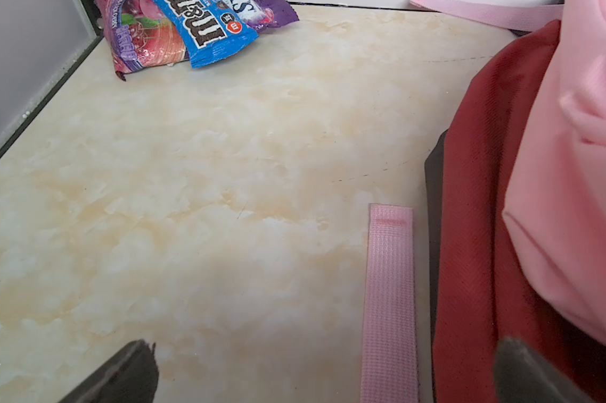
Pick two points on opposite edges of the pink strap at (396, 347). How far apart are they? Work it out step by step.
Physical size ≈ 2.5 cm
Endpoints: (362, 347), (416, 347)
Size in pixels = 416 - 362 = 54 px
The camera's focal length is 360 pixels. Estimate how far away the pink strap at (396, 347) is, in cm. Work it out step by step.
Depth = focal length × physical size / size in pixels = 360 × 2.5 / 54 = 16.7 cm
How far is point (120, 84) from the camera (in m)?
0.304
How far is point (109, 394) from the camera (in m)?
0.077
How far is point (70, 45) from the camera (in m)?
0.390
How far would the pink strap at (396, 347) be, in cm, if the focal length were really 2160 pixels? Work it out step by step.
Depth = focal length × physical size / size in pixels = 2160 × 2.5 / 54 = 100.0 cm
